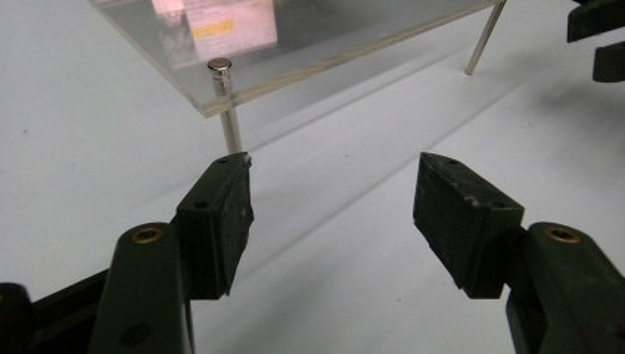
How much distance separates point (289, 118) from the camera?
0.631 ft

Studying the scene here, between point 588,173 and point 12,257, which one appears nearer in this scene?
point 12,257

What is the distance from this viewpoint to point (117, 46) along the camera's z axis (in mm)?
202

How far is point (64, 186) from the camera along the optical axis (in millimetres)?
142

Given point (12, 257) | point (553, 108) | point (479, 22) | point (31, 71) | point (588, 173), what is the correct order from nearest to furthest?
point (12, 257)
point (31, 71)
point (588, 173)
point (553, 108)
point (479, 22)

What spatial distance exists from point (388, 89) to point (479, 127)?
0.225 ft

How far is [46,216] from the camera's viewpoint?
0.437 ft

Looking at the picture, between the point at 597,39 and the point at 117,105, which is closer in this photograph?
the point at 117,105

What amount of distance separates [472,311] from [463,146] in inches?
4.15

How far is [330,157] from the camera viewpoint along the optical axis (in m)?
0.180

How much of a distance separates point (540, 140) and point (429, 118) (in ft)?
0.277

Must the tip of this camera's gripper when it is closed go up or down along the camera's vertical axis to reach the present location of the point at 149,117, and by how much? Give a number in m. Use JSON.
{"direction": "up", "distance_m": 0.035}

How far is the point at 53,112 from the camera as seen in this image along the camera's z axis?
0.164m

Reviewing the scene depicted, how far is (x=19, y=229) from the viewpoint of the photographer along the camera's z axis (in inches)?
5.04

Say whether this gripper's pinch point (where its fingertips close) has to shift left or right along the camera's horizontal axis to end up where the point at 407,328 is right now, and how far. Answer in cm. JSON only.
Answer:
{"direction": "right", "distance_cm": 3.0}

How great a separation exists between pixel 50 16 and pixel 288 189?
0.196 m

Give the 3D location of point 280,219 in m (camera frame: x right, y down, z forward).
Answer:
(-0.015, 0.020, 0.152)

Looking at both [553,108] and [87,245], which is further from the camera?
[553,108]

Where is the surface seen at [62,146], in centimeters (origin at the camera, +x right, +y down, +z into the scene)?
(-12.1, -1.5, 15.3)

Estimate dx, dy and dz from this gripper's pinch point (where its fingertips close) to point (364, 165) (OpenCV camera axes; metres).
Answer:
(0.020, -0.008, 0.070)

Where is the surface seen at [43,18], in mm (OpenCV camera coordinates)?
(-172, -102, 204)

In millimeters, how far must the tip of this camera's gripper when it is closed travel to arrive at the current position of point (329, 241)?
48

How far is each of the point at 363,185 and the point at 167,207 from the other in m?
0.098

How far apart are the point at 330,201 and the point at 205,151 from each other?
70 millimetres

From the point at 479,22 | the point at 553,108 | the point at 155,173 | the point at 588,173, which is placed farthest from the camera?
the point at 479,22

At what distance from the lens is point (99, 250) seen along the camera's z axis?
0.424 feet

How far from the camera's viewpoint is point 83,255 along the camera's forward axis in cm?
12.7
